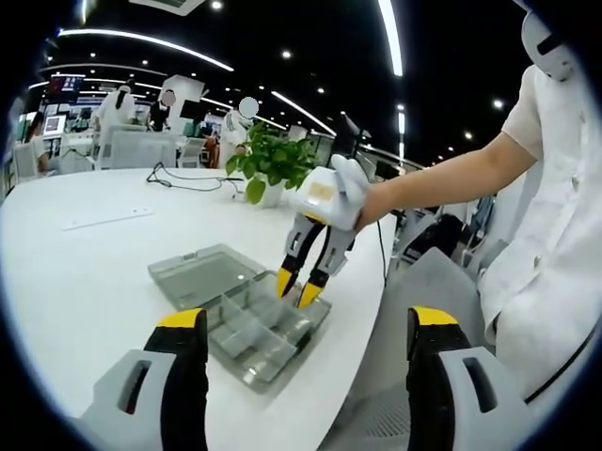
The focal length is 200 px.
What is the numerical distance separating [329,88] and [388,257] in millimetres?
4498

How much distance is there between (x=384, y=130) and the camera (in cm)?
462.9

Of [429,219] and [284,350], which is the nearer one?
[284,350]

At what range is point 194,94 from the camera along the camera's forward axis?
12.695ft

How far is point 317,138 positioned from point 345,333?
18.336ft

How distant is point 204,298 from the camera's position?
0.224 m

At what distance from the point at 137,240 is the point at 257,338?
327 mm

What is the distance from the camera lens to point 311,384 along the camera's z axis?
0.179m

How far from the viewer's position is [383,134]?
4840 millimetres

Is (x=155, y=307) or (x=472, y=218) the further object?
(x=472, y=218)

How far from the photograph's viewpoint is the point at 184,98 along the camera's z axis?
3.697m

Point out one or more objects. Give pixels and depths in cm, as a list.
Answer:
- box (202, 272): 27.6 cm

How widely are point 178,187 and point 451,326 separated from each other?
2.824 ft

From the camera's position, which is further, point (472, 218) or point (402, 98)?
point (402, 98)

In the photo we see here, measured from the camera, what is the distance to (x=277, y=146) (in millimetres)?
684

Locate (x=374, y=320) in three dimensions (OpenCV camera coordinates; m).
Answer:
(0.130, 0.181, 0.325)

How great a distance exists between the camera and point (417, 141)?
4395 millimetres

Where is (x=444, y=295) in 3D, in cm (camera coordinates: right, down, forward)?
(22.9, 11.7, 25.2)
